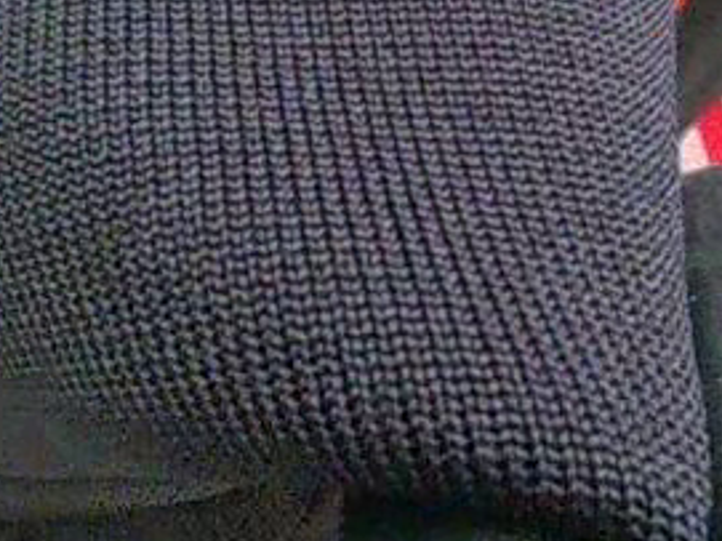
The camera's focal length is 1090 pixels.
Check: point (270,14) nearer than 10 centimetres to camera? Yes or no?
yes
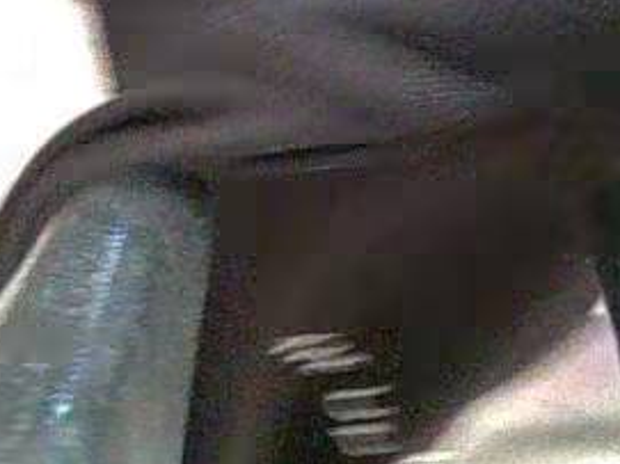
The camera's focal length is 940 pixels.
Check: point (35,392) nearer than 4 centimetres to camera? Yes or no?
no
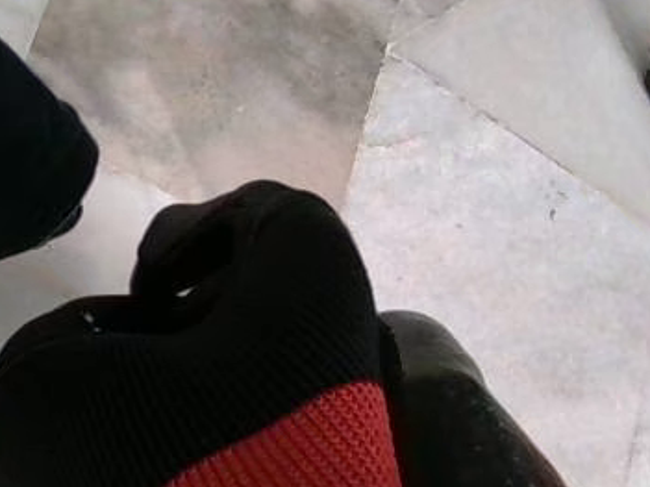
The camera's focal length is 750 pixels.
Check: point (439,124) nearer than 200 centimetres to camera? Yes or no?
yes
